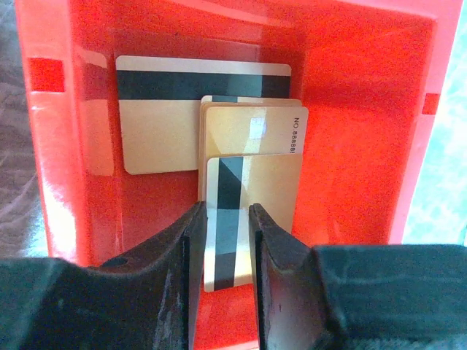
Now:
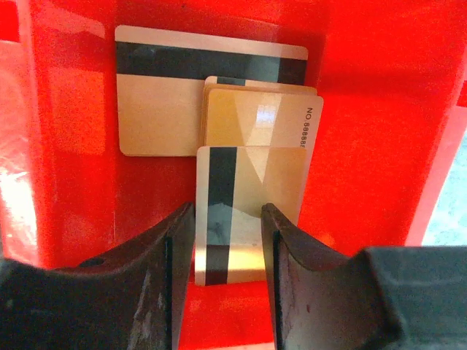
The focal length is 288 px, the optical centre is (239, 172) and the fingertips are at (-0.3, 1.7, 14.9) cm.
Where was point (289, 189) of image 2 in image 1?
[284, 193]
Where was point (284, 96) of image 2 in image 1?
[273, 109]
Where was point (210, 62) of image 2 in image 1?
[204, 83]
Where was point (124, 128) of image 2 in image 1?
[128, 149]
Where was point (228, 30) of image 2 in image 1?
[218, 53]
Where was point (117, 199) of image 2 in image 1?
[123, 210]
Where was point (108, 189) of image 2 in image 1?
[117, 205]
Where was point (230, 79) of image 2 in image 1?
[223, 97]
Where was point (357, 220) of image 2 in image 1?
[347, 218]
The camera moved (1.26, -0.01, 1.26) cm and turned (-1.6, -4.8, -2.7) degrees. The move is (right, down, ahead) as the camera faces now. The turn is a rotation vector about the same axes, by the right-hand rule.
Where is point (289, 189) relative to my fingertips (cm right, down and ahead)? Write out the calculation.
In image 1: (284, 193)
Lens distortion: small
Without the rotation = (284, 193) rotated by (1.6, 4.8, 2.7) degrees = (308, 188)
Shift in x = 308 - 289 = 19 px
Pixels from centre = 308 - 239 = 69 px
Depth = (focal length · move right - pixels from centre · move ahead) / shift = (288 · 1.26 - 69 · 1.26) / 19 = (362.88 - 86.94) / 19 = 275.94 / 19 = 14.5 cm
Right of the camera = (x - centre x) · depth / focal length = (289 - 239) · 14.5 / 288 = 2.5 cm
Down from the camera = (y - centre y) · depth / focal length = (189 - 172) · 14.5 / 288 = 0.9 cm
From the fingertips = (right, down, depth) - fingertips = (2.5, 0.9, 14.5) - (-0.3, 1.7, 14.9) = (2.8, -0.8, -0.4) cm
Is that point where the fingertips would close? maybe
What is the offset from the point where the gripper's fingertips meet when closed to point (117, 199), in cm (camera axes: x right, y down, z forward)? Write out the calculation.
In image 1: (123, 210)
Lens distortion: small
Without the rotation = (123, 210) rotated by (1.6, 4.8, 2.7) degrees = (149, 196)
Shift in x = 149 - 117 = 32 px
Pixels from centre = 149 - 239 = -90 px
Depth = (focal length · move right - pixels from centre · move ahead) / shift = (288 · 1.26 - (-90) · 1.26) / 32 = (362.88 - (-113.4)) / 32 = 476.28 / 32 = 14.9 cm
Right of the camera = (x - centre x) · depth / focal length = (117 - 239) · 14.9 / 288 = -6.3 cm
Down from the camera = (y - centre y) · depth / focal length = (199 - 172) · 14.9 / 288 = 1.4 cm
From the fingertips = (right, down, depth) - fingertips = (-6.3, 1.4, 14.9) - (-0.3, 1.7, 14.9) = (-6.0, -0.3, 0.0) cm
Is that point where the fingertips would close? no
